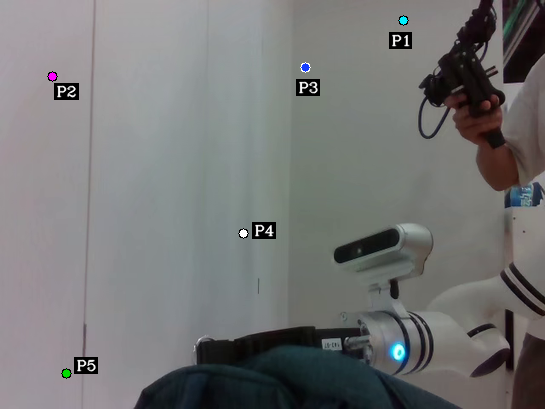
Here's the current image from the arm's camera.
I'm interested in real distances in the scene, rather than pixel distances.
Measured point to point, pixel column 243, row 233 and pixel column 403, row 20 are ninety-seven centimetres apart.
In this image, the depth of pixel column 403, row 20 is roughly one hundred seventy-one centimetres.
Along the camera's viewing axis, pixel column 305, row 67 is one hundred seventy-six centimetres out.
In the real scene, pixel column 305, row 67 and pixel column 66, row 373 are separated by one hundred thirty-seven centimetres, point to point.
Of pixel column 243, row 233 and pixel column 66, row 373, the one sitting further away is pixel column 243, row 233.
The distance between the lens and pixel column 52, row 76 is fifty-nine centimetres.
